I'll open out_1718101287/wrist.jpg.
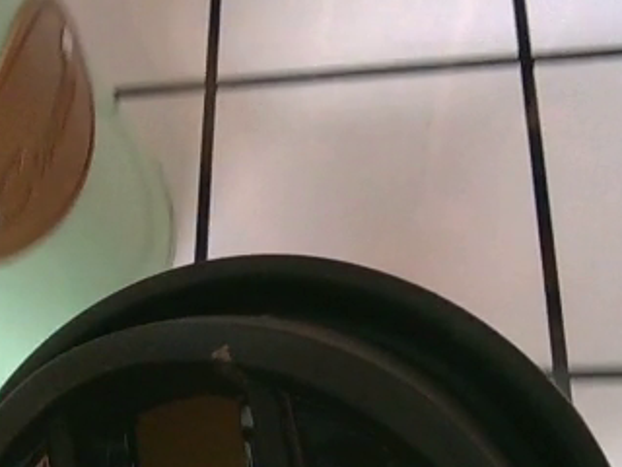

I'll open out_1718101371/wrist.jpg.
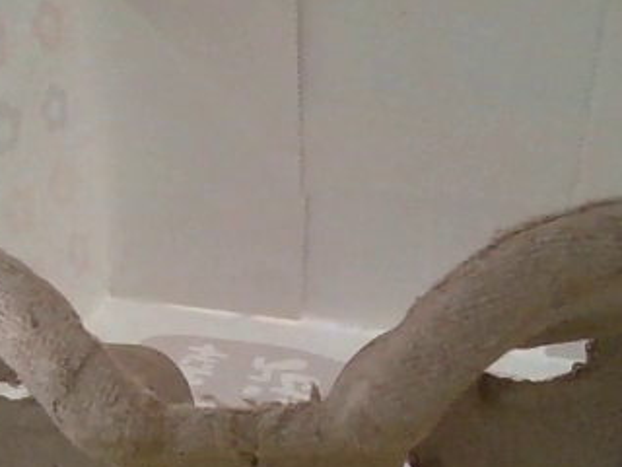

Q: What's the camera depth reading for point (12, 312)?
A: 7 centimetres
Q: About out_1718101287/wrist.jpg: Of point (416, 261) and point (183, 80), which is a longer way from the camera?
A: point (183, 80)
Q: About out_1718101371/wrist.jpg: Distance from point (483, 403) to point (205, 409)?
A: 4 centimetres
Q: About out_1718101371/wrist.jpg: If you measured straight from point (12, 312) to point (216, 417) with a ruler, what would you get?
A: 2 centimetres
